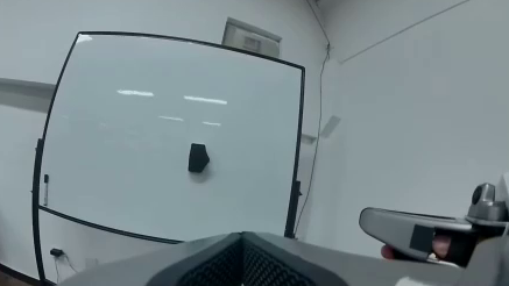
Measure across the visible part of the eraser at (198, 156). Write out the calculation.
True size: about 11.7 cm
Edge pixels: (197, 174), (200, 144)
Apparent size = sqrt((200 - 197)^2 + (174 - 144)^2) = 30 px
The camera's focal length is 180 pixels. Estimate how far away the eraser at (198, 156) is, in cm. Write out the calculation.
Distance from the camera = focal length * true size / apparent size = 180 * 11.7 / 30 = 70.2 cm
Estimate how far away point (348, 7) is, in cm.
122.7
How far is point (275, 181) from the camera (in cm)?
75.6
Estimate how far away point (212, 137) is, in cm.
71.4
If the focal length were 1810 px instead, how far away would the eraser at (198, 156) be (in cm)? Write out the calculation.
Distance from the camera = focal length * true size / apparent size = 1810 * 11.7 / 30 = 705.9 cm
